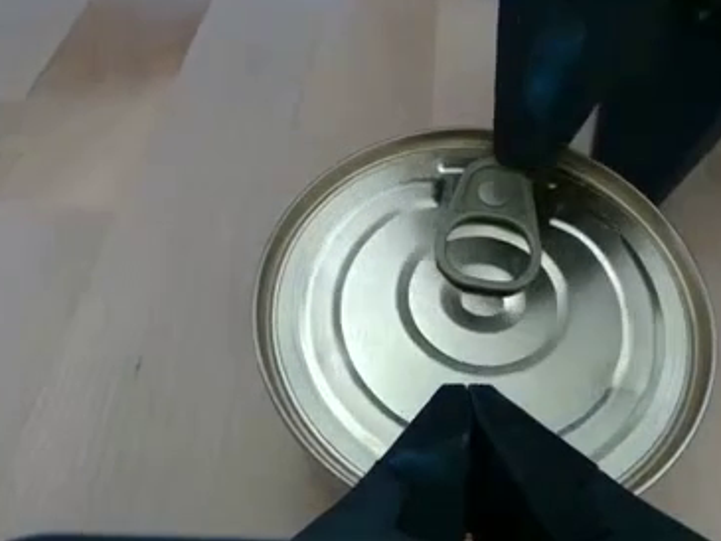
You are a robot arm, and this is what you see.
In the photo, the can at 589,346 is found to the right of the gripper.
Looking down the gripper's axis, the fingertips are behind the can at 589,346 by 15 millimeters.
